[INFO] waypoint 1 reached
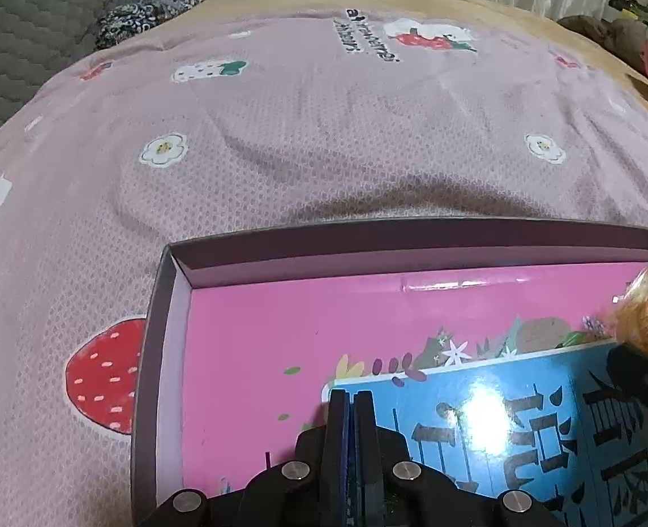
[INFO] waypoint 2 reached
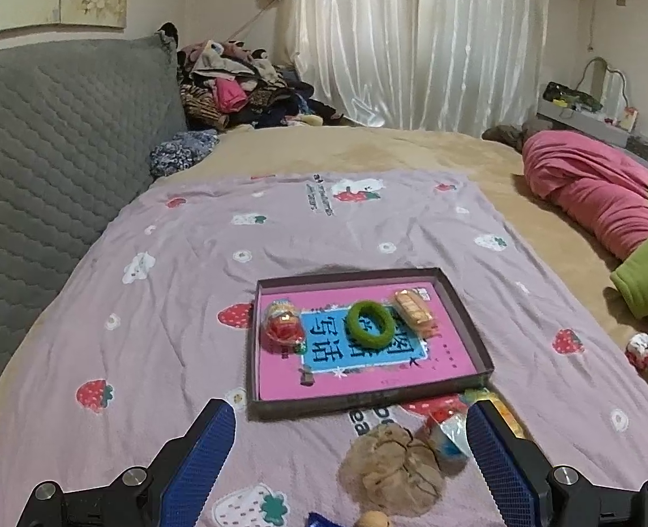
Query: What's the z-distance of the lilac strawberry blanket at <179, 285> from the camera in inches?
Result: 23.0 inches
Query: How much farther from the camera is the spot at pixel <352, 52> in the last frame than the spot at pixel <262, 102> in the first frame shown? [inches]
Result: 77.6 inches
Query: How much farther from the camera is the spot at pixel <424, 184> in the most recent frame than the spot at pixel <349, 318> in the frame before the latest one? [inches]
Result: 32.0 inches
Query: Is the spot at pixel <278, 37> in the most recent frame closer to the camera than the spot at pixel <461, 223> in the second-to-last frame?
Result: No
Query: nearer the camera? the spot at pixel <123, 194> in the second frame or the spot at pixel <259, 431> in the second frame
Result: The spot at pixel <259, 431> in the second frame
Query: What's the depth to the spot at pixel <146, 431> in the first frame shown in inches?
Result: 3.8 inches
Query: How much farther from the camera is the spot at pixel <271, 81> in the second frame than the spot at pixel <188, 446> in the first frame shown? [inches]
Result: 68.2 inches
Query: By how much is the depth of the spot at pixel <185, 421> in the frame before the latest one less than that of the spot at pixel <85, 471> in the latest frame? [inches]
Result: 6.6 inches
